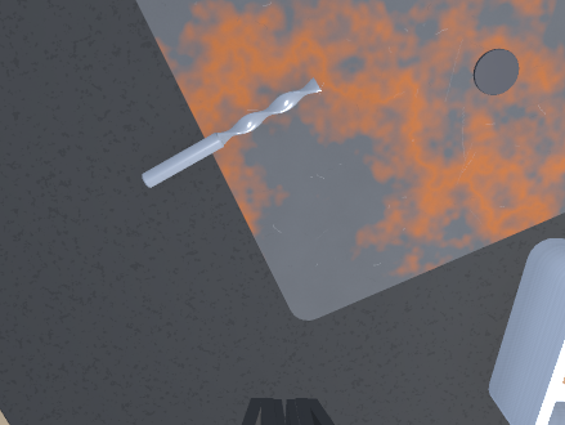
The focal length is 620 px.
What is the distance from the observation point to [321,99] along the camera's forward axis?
1.057ft

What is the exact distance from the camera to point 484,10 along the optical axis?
0.316 m

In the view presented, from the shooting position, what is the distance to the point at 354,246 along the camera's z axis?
0.351 metres

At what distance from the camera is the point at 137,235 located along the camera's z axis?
33.7cm

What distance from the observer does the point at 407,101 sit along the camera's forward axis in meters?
0.327

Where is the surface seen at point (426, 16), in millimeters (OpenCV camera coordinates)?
(71, -97, 314)

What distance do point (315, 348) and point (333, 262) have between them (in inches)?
2.26

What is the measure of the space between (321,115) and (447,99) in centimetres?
6.6

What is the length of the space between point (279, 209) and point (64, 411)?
18.3 centimetres

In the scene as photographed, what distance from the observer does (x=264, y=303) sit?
0.358 metres

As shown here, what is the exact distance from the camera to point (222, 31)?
1.004 ft

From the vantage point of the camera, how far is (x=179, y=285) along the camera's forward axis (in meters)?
0.349

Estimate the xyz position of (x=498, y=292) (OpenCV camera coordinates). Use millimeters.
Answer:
(127, 48, 371)
